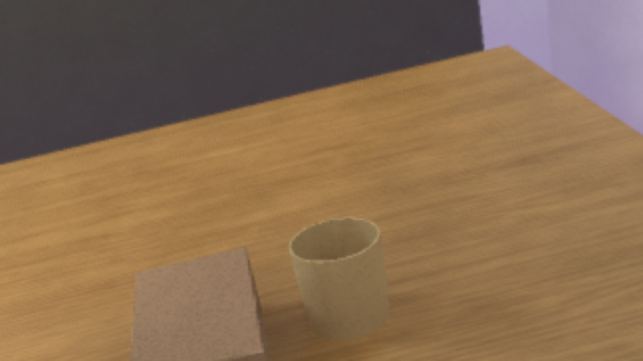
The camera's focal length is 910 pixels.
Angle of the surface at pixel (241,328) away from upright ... 90°
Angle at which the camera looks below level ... 23°
